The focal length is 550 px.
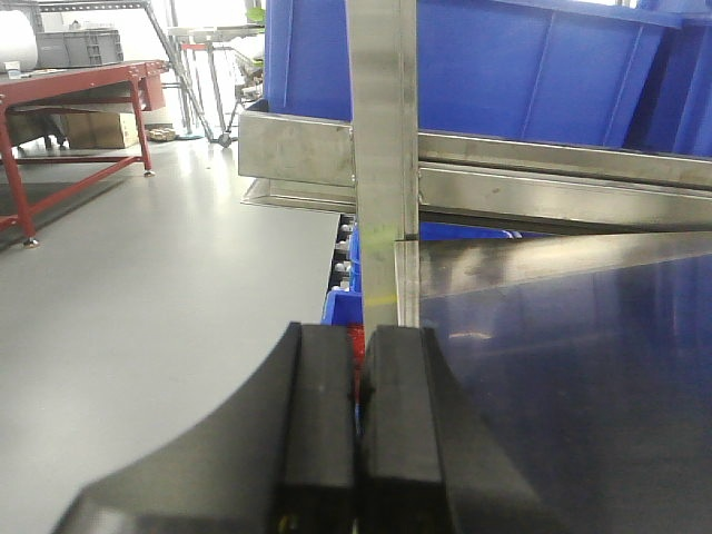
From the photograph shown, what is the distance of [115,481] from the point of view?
0.064 m

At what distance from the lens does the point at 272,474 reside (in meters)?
0.069

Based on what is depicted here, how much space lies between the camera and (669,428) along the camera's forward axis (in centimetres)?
29.6

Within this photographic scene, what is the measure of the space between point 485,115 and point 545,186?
0.140 m

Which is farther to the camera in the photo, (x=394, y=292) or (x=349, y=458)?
(x=394, y=292)

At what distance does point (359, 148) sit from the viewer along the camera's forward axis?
21.16 inches

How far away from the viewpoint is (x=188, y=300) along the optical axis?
1917 mm

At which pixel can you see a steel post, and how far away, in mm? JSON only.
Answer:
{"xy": [382, 145], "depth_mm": 535}

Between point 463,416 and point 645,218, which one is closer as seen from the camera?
point 463,416

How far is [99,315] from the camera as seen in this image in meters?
1.798

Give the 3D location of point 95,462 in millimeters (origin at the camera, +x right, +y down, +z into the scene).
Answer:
(-609, 543, 1372)

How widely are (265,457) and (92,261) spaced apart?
2331 millimetres

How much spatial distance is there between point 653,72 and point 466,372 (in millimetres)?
536

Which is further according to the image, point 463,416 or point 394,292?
point 394,292

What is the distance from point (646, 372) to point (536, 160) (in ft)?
0.960

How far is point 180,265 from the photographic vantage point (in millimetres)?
2108

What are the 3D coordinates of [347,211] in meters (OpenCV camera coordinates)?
(0.006, -0.033, 0.589)

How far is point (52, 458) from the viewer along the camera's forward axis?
1.379 m
